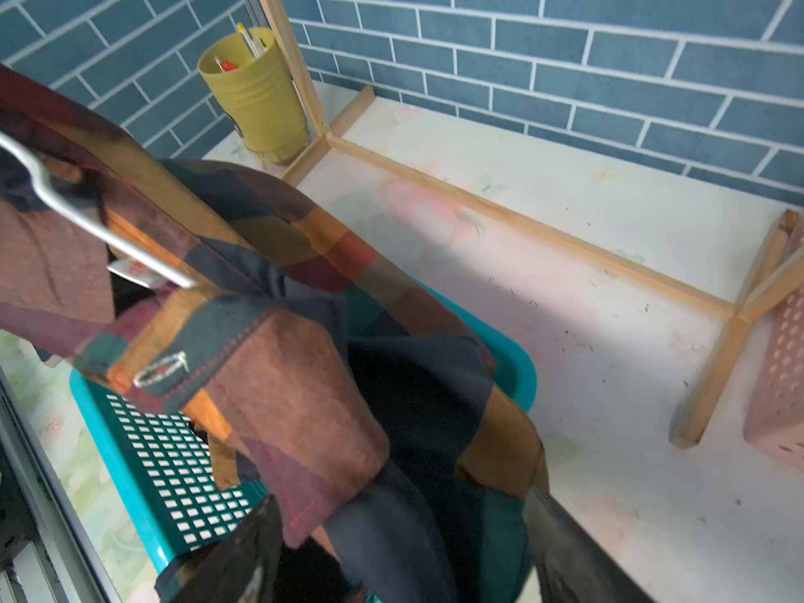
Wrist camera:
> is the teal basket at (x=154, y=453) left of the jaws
Yes
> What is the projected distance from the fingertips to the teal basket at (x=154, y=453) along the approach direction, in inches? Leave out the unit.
5.7
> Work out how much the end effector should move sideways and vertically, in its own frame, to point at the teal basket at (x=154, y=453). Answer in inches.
8.2 left / 5.6 down
